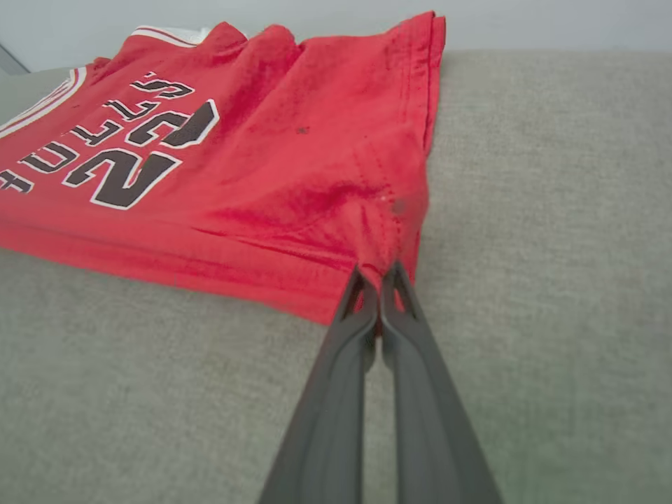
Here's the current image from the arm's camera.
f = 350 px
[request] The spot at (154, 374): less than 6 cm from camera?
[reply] No
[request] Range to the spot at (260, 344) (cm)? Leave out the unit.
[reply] 14.5
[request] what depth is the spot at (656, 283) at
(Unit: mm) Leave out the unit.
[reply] 117
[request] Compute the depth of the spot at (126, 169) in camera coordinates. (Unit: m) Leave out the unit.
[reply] 0.220
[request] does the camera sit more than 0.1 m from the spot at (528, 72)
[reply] Yes
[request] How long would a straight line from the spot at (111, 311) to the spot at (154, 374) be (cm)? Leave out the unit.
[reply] 4.5
